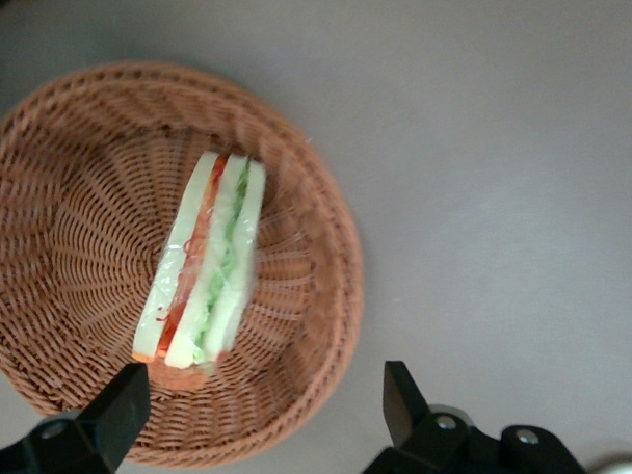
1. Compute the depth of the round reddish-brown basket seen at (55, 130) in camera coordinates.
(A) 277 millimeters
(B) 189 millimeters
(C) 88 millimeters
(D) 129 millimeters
(A) 277 millimeters
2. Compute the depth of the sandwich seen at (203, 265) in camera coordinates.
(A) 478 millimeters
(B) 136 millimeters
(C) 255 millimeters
(C) 255 millimeters
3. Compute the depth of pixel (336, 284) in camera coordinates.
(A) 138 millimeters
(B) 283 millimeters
(B) 283 millimeters
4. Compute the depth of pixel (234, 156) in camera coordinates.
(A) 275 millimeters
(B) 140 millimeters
(A) 275 millimeters
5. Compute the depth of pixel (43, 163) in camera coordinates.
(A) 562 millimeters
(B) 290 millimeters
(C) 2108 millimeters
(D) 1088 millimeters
(B) 290 millimeters
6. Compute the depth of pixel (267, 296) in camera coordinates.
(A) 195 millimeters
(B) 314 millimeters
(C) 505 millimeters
(B) 314 millimeters
